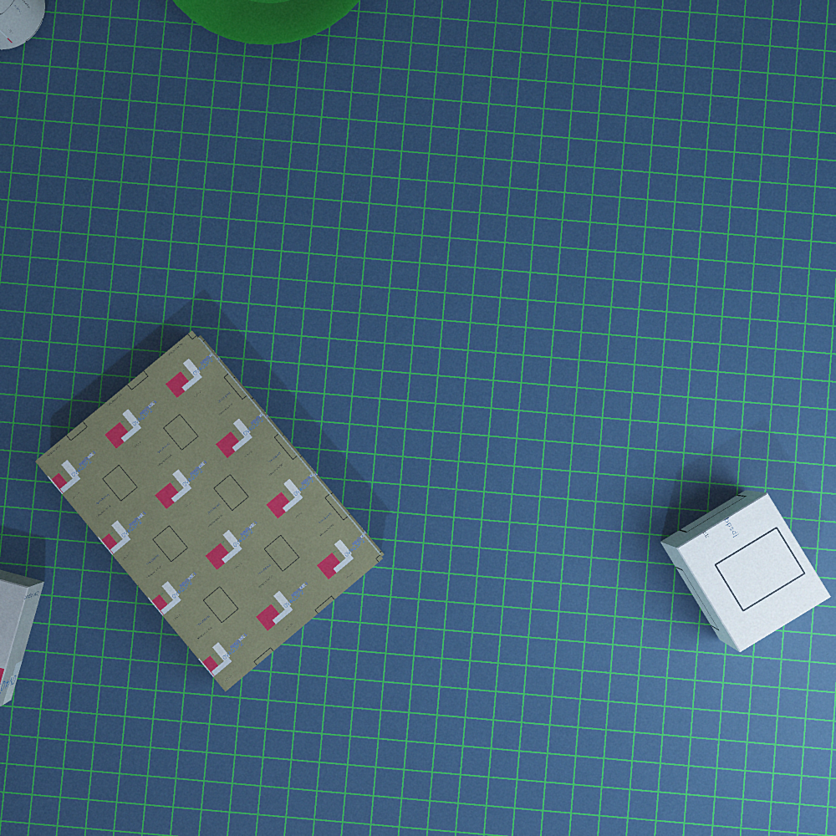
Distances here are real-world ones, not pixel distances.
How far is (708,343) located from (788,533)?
0.144 meters

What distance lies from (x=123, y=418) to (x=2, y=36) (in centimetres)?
28.1

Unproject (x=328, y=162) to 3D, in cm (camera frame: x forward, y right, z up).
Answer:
(66.5, -6.5, 18.4)

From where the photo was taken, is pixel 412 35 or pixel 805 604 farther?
pixel 412 35

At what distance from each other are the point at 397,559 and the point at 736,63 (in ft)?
1.422

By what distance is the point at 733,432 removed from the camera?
65.7cm

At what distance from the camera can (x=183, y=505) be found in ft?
2.067

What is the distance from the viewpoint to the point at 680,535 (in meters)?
0.639

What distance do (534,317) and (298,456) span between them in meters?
0.196

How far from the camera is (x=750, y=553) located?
61.2cm

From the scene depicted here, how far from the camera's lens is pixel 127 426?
63.2 cm

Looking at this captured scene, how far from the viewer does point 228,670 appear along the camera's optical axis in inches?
24.64

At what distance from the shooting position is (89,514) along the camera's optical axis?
63.0 centimetres

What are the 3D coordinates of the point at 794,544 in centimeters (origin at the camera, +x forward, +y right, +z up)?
(61.3, 25.0, -8.4)

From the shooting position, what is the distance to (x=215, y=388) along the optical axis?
2.076ft

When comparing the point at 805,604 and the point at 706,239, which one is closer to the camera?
the point at 805,604
